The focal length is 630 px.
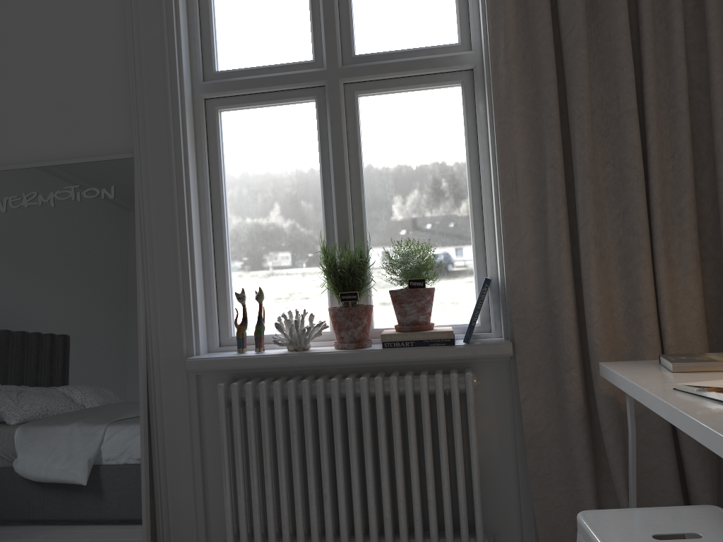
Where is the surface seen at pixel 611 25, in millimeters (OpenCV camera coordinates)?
(756, -735, 1892)

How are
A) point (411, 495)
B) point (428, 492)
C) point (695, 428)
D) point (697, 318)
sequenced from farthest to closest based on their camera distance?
point (411, 495)
point (428, 492)
point (697, 318)
point (695, 428)

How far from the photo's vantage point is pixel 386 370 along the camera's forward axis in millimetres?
2106

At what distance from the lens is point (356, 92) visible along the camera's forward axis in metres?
2.23

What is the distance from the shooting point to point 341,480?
78.3 inches

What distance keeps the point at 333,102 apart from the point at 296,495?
1.34 meters

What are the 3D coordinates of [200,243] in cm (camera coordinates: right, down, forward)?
(-58, -9, 226)

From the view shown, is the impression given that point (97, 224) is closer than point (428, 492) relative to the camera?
No

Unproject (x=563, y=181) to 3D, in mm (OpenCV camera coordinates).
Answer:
(612, -265, 1902)

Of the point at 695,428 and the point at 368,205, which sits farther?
the point at 368,205

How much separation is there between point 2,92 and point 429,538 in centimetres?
219

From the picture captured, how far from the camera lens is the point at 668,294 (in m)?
1.83

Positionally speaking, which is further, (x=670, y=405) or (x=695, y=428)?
(x=670, y=405)

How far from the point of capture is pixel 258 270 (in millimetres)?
2295

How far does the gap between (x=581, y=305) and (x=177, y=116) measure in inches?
59.1

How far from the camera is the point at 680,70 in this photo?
1866 mm

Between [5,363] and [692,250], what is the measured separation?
231 centimetres

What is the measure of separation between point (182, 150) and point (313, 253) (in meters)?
0.58

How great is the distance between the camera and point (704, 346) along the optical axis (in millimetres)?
1831

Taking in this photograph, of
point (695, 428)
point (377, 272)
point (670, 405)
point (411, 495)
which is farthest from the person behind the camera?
point (377, 272)

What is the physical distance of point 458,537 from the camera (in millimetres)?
1991

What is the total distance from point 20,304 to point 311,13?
1473 millimetres

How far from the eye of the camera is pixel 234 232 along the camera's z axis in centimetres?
231
